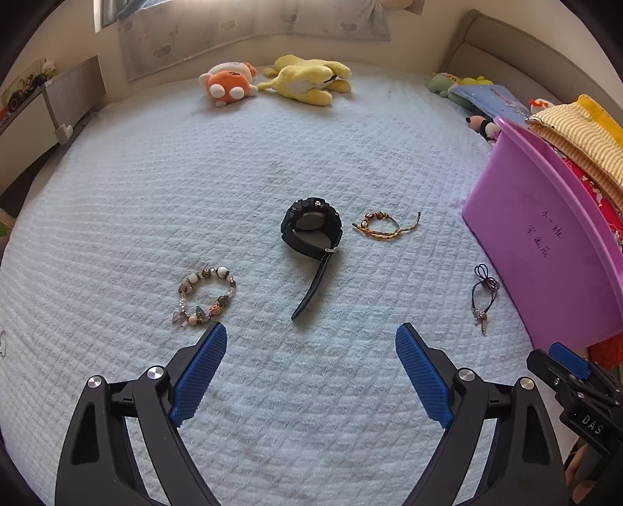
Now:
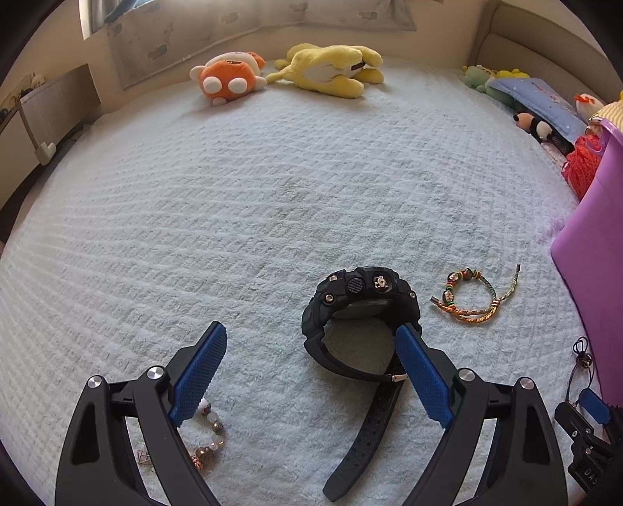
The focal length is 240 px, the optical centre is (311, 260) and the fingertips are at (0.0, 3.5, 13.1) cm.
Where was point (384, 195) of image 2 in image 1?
[331, 172]
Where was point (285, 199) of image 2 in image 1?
[272, 173]
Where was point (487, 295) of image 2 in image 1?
[393, 227]
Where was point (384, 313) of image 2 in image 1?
[323, 227]
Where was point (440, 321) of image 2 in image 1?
[358, 236]
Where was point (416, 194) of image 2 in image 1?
[353, 172]
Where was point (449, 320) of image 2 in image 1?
[365, 236]
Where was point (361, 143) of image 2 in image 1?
[322, 140]
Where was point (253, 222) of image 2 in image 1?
[253, 184]
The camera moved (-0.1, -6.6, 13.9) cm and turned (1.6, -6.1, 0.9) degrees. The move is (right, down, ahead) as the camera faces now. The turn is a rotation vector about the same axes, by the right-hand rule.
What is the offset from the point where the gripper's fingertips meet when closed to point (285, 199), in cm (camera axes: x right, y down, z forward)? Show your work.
In image 1: (272, 173)
Lens distortion: too large to triangulate
Depth by eye ≈ 20.4 cm
Right of the camera ≈ -2.3 cm
Down from the camera ≈ -5.4 cm
Offset = (right, down, depth) − fingertips = (-2.3, -5.4, 20.4) − (0.0, 3.5, 13.1) = (-2.3, -8.9, 7.3) cm
Between the fingers? no
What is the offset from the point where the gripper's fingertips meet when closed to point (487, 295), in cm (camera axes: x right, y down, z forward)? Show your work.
In image 1: (393, 227)
Lens distortion: too large to triangulate
Depth by eye ≈ 15.3 cm
Right of the camera ≈ 14.1 cm
Down from the camera ≈ 2.8 cm
Offset = (right, down, depth) − fingertips = (14.1, 2.8, 15.3) − (0.0, 3.5, 13.1) = (14.1, -0.7, 2.2) cm
Between the fingers? no
